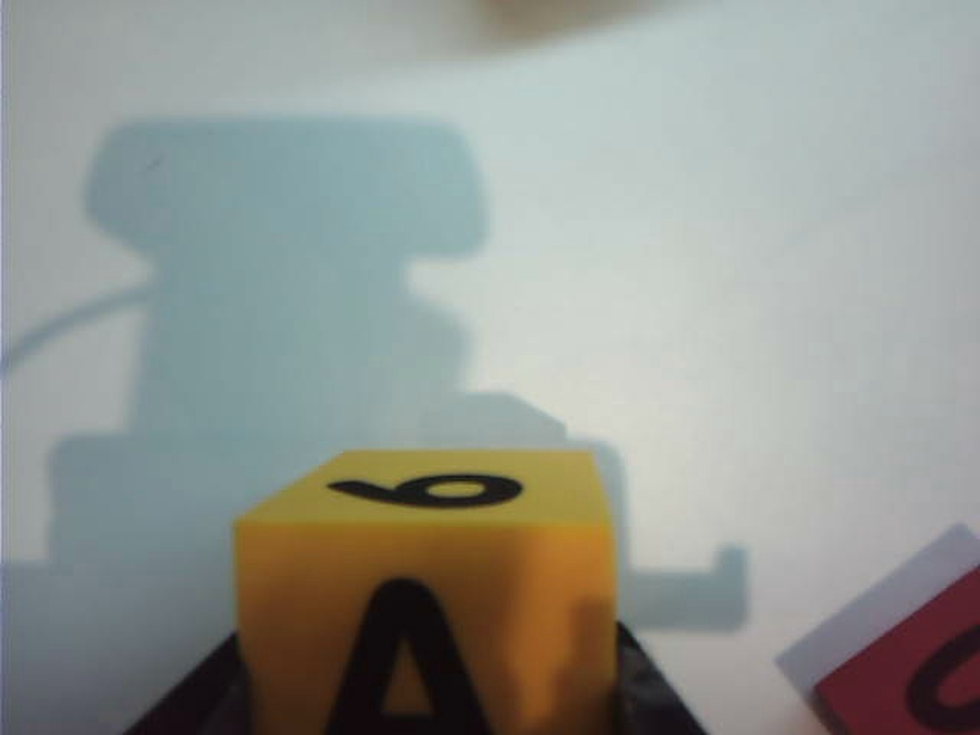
Cam-frame TCP up/down to face the block near (426, 590)	up
